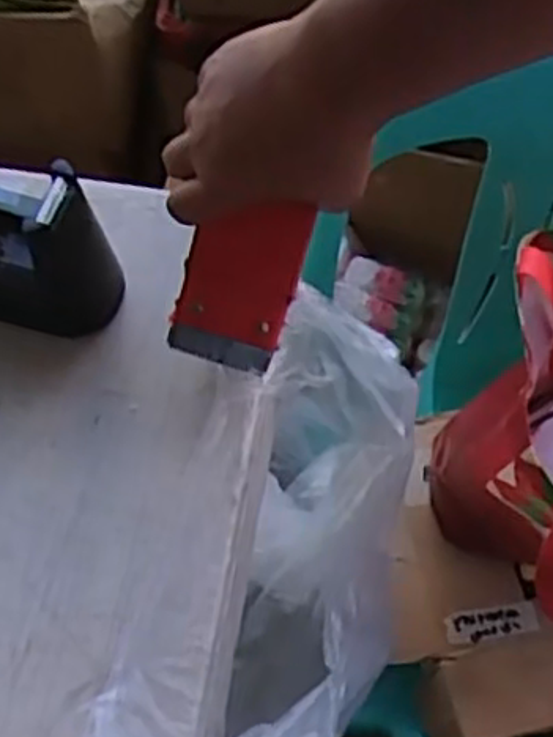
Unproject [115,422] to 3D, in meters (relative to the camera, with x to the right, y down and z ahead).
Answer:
(-0.088, 0.030, 0.537)

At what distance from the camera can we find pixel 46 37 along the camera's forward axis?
112.1 centimetres

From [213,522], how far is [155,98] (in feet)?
2.711

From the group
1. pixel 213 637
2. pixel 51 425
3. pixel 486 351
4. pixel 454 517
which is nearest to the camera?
pixel 213 637

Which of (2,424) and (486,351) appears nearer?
(2,424)

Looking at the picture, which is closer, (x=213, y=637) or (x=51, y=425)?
(x=213, y=637)

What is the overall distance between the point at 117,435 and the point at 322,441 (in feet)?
0.730

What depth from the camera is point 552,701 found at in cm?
71.1

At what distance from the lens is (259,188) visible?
0.452m

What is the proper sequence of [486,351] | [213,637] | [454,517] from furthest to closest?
[486,351]
[454,517]
[213,637]

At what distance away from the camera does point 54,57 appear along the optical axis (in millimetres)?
1140

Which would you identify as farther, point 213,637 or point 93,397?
point 93,397

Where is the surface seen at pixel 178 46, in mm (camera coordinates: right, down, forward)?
(-119, -396, 1206)

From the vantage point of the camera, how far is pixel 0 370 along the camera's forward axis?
555 mm

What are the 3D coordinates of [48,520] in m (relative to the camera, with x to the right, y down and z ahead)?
(-0.122, 0.082, 0.520)

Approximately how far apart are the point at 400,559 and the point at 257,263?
1.172 feet

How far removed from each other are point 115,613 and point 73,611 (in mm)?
22

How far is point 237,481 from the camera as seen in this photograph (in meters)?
0.522

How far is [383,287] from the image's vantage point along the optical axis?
1.193 m

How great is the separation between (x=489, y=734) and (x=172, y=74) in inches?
33.89

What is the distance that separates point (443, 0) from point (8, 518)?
33.9 centimetres

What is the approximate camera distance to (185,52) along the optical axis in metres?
1.208

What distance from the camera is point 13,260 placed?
1.765 feet
